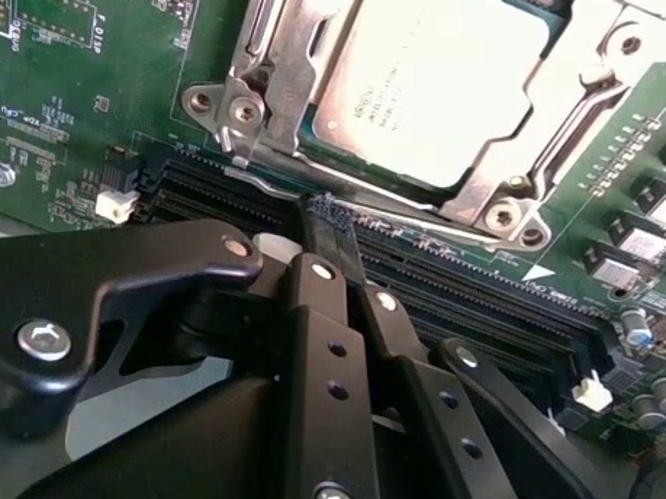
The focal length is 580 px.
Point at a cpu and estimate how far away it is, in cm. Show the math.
Location: (441, 67)
Edge pixels: (346, 42), (523, 117)
Apparent span = sqrt((523 - 346)^2 + (117 - 42)^2) = 192 px
Physical span ≈ 4.3 cm
Depth = focal length * physical span / apparent span = 580 * 4.3 / 192 = 13.0 cm
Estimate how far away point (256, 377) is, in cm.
9.0
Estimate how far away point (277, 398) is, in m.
0.086
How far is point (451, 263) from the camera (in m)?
0.162
